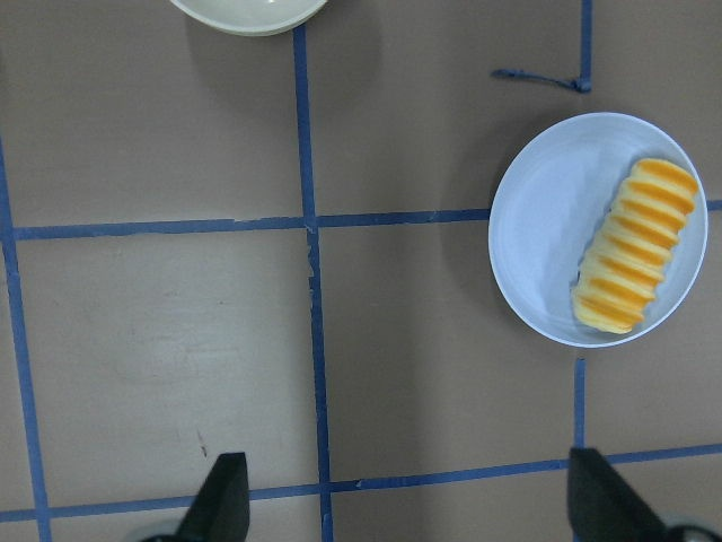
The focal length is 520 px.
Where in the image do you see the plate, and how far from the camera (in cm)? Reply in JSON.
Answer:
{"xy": [540, 226], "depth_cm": 46.6}

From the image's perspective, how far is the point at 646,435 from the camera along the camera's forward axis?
506mm

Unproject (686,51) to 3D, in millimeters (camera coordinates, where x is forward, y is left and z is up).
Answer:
(465, -288, 198)

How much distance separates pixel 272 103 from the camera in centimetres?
42.8

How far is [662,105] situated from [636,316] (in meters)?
0.193

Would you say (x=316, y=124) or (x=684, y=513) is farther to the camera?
(x=684, y=513)

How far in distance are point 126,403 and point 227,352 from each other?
0.094m

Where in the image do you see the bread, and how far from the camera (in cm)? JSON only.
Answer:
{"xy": [632, 260], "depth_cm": 43.6}

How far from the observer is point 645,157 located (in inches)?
18.30

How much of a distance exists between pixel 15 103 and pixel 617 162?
503 millimetres

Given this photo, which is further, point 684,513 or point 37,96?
point 684,513

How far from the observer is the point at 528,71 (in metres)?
0.450

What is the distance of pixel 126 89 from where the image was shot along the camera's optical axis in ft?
1.358

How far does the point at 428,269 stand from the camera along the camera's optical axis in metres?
0.461

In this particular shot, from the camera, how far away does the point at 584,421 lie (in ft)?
1.629

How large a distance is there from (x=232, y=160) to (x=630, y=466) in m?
0.468

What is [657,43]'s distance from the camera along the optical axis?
0.460 meters

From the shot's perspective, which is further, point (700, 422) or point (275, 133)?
point (700, 422)

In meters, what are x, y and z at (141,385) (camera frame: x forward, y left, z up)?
(0.444, 0.189, -0.095)
